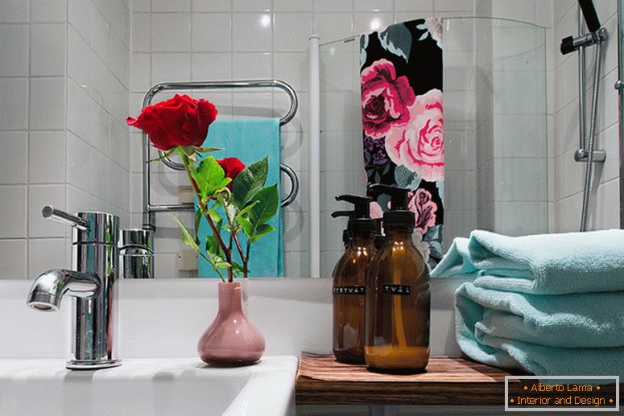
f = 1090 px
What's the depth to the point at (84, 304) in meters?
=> ~1.34 m
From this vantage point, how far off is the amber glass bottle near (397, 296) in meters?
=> ~1.25 m
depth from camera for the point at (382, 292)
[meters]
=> ~1.25 m
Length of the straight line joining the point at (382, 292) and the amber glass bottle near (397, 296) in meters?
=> ~0.02 m
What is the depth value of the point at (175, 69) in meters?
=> ~1.44 m
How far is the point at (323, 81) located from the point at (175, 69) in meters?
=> ~0.20 m
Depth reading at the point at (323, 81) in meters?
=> ~1.44 m
